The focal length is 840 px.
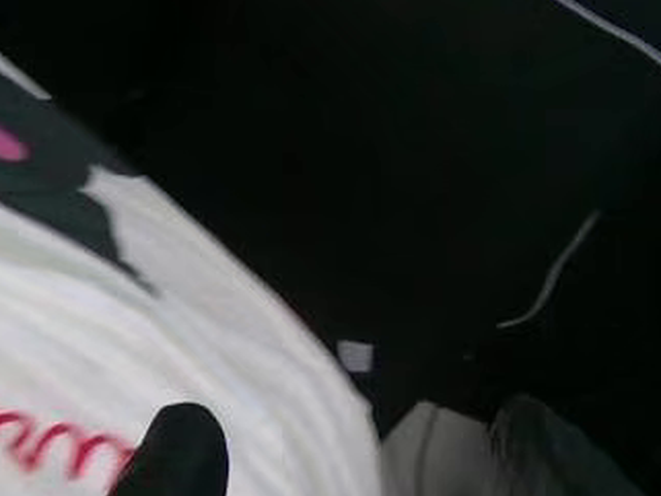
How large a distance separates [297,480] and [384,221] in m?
0.563

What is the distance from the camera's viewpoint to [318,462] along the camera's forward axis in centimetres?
37.4

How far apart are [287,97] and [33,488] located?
0.689m

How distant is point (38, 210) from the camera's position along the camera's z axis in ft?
1.114

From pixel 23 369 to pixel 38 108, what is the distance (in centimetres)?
20.5

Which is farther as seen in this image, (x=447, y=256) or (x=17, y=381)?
(x=447, y=256)

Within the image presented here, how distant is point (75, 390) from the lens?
0.276m

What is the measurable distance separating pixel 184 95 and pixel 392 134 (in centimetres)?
23.0

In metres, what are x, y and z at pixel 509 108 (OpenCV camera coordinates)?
(0.170, -0.132, 0.834)

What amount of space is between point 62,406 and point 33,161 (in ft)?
0.486

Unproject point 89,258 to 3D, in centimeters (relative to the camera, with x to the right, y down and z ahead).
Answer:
(-9.6, 0.4, 33.0)

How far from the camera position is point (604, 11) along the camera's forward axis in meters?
0.779

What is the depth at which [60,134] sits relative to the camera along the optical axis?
42.1 cm

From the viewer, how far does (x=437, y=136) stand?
85.8 centimetres

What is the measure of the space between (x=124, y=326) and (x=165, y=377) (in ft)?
0.085

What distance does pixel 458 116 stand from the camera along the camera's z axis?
0.848 m

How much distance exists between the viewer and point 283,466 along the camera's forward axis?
1.124ft

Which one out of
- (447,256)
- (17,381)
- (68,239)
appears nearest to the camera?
(17,381)

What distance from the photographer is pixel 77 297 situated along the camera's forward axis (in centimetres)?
31.0

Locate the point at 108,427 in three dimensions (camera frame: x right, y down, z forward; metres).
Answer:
(-0.075, 0.060, 0.273)

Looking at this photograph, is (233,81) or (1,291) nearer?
(1,291)

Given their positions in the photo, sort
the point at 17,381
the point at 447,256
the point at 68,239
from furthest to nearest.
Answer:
the point at 447,256 > the point at 68,239 > the point at 17,381
